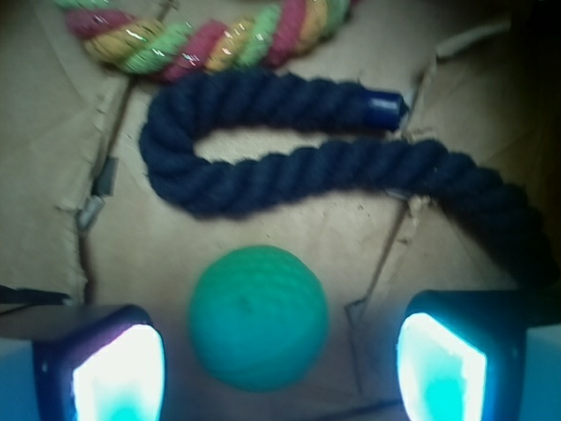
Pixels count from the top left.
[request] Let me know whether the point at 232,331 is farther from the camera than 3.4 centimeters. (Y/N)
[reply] Y
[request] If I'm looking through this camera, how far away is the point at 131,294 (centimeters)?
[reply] 10.5 centimeters
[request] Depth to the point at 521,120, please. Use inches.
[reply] 4.6 inches
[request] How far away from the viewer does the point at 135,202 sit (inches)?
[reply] 4.2 inches
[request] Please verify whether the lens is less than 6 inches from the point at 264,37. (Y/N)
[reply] Y
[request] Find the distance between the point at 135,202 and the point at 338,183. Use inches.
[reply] 2.8 inches
